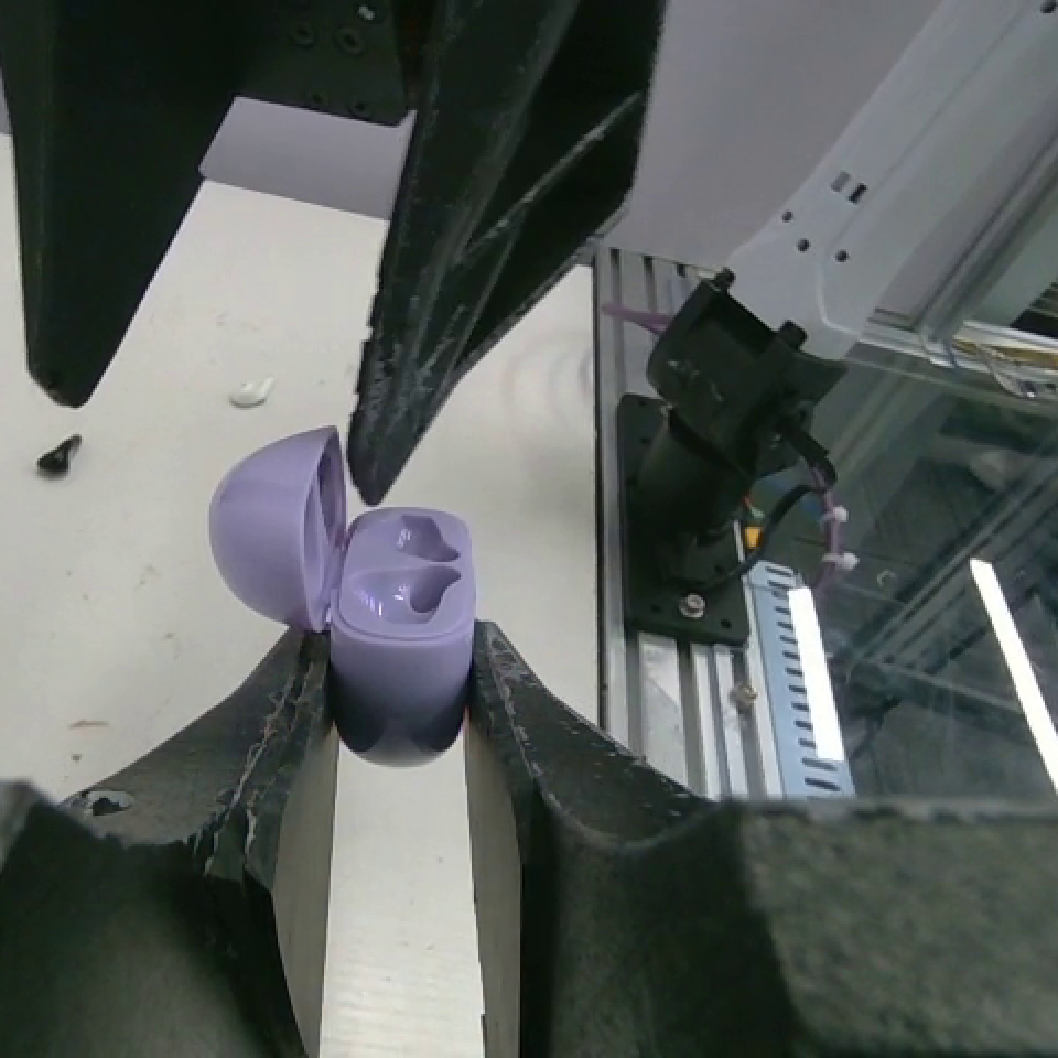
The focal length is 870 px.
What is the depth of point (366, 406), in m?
0.129
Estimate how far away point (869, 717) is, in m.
0.460
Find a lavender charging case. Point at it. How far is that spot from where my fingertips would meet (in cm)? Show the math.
Where the fingertips would meet: pixel (402, 642), depth ≈ 14.9 cm
Lavender charging case: pixel (384, 585), depth ≈ 12.5 cm
Ahead = object depth - fingertip depth = 12.5 - 14.9 = -2.4 cm
Right of the fingertips ≈ -0.3 cm
Down from the fingertips ≈ -1.1 cm
Straight-line distance = √(ahead² + right² + down²) = √((-2.4)² + (-0.3)² + (-1.1)²) = 2.7 cm
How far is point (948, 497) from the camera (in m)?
0.602
